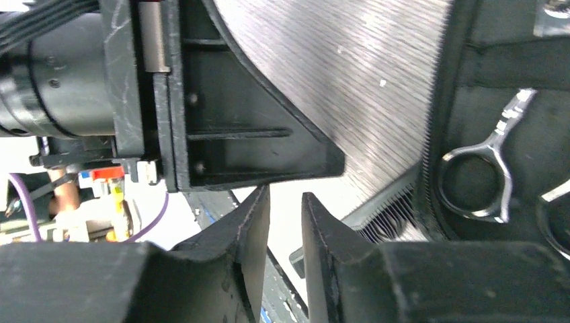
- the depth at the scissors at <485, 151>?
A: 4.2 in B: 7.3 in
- A
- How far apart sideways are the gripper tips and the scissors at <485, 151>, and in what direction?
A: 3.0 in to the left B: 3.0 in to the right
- B
